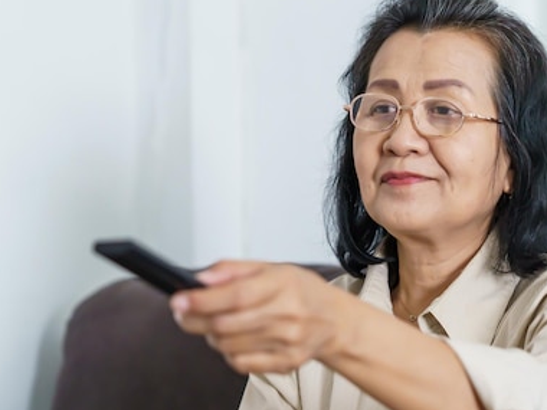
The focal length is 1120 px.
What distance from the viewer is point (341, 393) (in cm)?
135

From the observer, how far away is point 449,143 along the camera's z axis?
132cm

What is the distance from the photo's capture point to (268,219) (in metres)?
2.29

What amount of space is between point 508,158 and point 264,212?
957 millimetres

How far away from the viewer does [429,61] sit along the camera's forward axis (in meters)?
1.36

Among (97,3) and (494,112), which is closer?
(494,112)

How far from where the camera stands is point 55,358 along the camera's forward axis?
7.41ft

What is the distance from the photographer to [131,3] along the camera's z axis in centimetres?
246

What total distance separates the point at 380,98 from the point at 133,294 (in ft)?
2.65

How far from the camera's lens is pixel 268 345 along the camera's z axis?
2.80ft

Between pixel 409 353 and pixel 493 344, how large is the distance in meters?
0.40

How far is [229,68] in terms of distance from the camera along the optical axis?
2.27 meters

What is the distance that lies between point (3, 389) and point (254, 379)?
2.83 ft

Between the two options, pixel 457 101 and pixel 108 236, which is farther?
pixel 108 236

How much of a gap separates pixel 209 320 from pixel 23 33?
4.76ft

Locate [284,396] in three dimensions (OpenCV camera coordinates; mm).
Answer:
(14, 242, 1406)

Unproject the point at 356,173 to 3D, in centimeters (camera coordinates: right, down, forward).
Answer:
(12, -4, 156)

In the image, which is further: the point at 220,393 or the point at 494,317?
the point at 220,393

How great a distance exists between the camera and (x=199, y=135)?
229cm

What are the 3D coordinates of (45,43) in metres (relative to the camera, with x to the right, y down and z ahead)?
(-0.45, -0.32, 2.21)

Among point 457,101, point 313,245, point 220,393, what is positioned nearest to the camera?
point 457,101

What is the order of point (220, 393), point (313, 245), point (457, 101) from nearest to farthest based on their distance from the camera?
point (457, 101), point (220, 393), point (313, 245)

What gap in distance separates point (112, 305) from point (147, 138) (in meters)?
0.51
